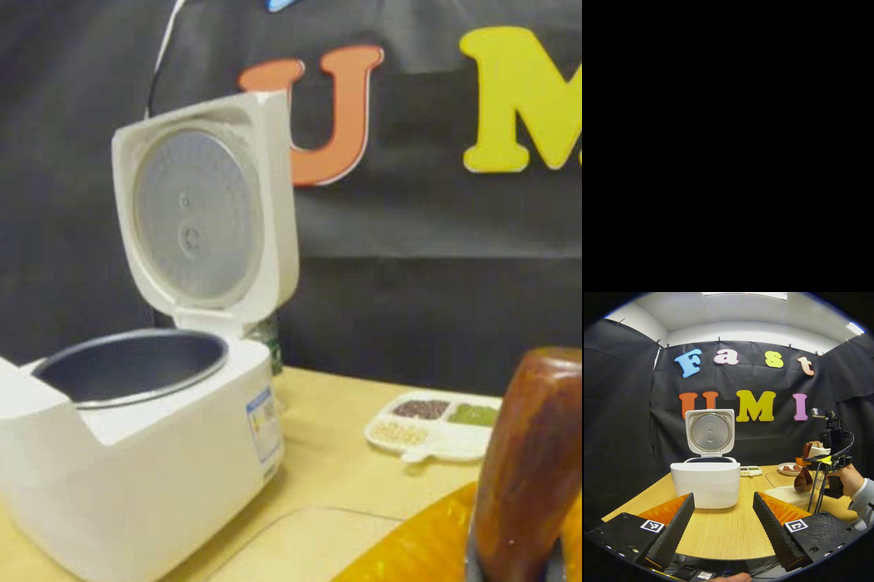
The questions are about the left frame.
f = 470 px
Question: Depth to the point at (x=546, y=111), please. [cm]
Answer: 62.1 cm

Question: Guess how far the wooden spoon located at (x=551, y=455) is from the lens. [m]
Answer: 0.068 m

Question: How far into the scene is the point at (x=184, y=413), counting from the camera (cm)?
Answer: 31.6 cm

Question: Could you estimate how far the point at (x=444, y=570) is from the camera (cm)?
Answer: 8.5 cm

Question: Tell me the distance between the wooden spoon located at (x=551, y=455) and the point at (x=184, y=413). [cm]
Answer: 28.5 cm

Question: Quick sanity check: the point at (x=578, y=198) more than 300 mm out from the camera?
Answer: yes

